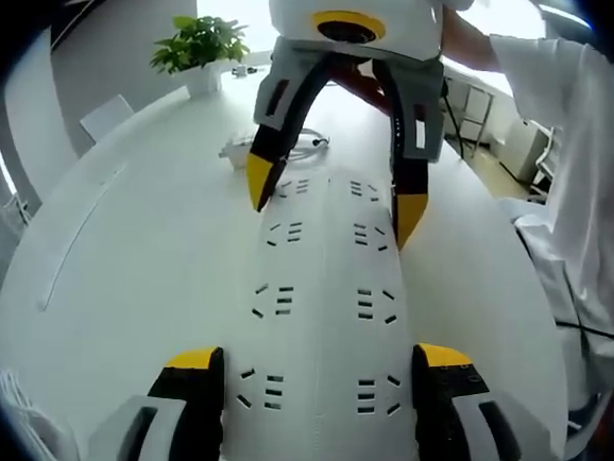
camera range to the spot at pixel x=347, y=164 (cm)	24.5
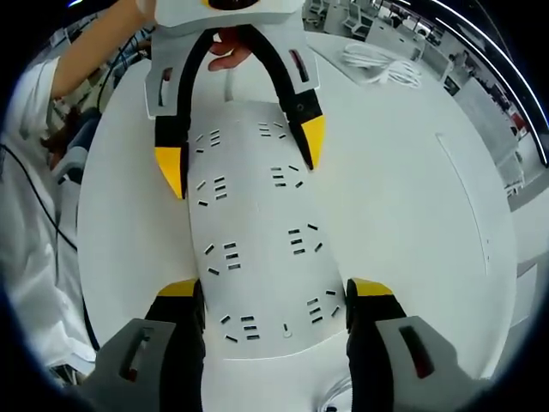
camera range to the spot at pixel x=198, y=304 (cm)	8.1
